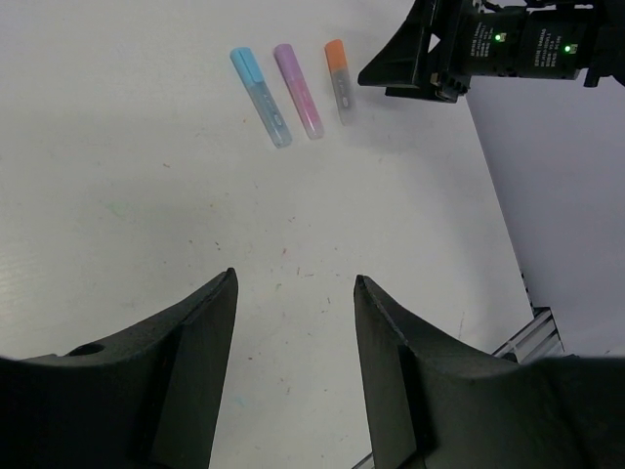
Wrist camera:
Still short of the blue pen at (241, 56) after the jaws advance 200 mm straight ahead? yep
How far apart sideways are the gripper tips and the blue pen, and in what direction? 76 mm left
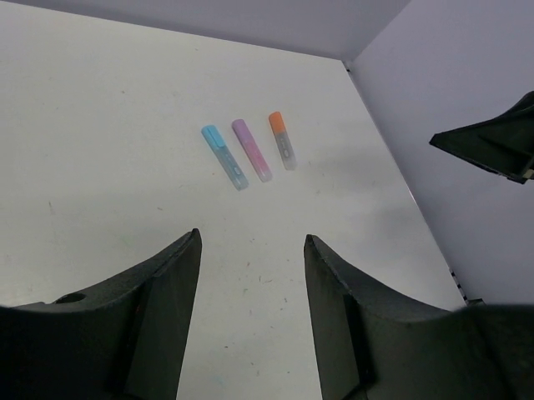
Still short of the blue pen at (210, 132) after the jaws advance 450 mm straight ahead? nope
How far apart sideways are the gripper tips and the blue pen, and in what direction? 87 mm left
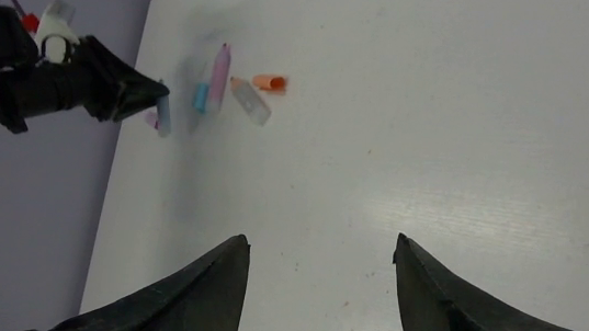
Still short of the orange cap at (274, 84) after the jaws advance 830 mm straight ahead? nope
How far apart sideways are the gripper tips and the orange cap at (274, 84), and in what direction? 72 mm left
